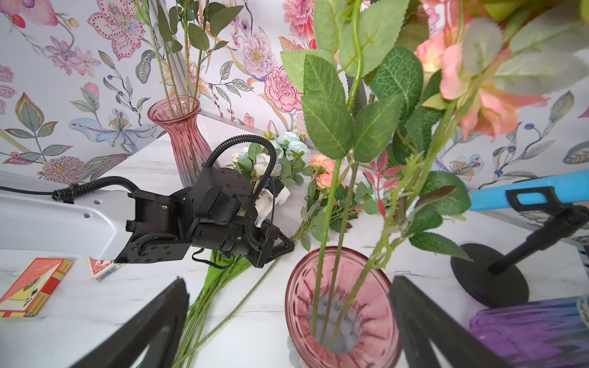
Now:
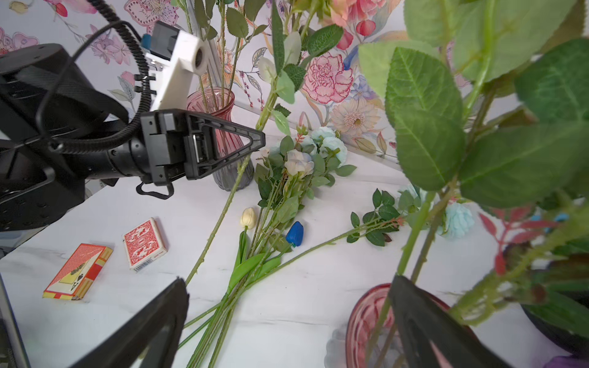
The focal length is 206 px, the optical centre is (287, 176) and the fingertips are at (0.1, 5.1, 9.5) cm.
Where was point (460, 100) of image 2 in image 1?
[342, 89]
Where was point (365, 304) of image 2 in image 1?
[306, 267]
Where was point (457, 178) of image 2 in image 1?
[352, 148]
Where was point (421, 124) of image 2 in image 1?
[319, 106]
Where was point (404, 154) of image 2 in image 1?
[312, 130]
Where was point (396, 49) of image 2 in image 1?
[306, 56]
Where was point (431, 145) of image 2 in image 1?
[328, 123]
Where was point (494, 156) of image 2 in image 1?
[363, 126]
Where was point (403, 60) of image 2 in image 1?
[311, 63]
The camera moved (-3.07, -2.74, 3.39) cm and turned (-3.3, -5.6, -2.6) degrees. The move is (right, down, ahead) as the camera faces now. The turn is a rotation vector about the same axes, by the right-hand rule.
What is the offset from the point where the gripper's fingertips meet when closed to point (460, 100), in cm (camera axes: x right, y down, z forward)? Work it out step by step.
Match in image 1: (342, 89)
Lens distortion: small
Corrected for the turn = (342, 89) rotated by (3.3, 5.6, 2.6) degrees = (371, 75)
Shift in x = 371 − 460 = -89 px
Pixels from centre = 371 − 287 = 84 px
Depth = (focal length × move right − pixels from centre × move ahead) ÷ shift = (206 × (-3.07) − 84 × 3.39) ÷ (-89) = (-632.42 − 284.76) ÷ (-89) = -917.18 ÷ (-89) = 10.3 cm
Right of the camera ≈ 8.7 cm
Down from the camera ≈ -3.5 cm
Offset = (right, down, depth) − fingertips = (8.7, -3.5, 10.3) − (0.1, 5.1, 9.5) = (8.6, -8.6, 0.8) cm
Between the fingers? no
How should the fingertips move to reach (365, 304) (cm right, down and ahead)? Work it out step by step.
Match in image 1: (306, 267)
Lens distortion: small
Corrected for the turn = (306, 267) rotated by (3.3, 5.6, 2.6) degrees = (322, 255)
Shift in y = 255 − 304 = -49 px
Pixels from centre = 255 − 176 = 79 px
Depth = (focal length × move down − pixels from centre × move ahead) ÷ shift = (206 × (-2.74) − 79 × 3.39) ÷ (-49) = (-564.44 − 267.81) ÷ (-49) = -832.25 ÷ (-49) = 17.0 cm
Right of the camera ≈ 6.4 cm
Down from the camera ≈ 9.9 cm
Offset = (right, down, depth) − fingertips = (6.4, 9.9, 17.0) − (0.1, 5.1, 9.5) = (6.3, 4.8, 7.5) cm
Between the fingers? no
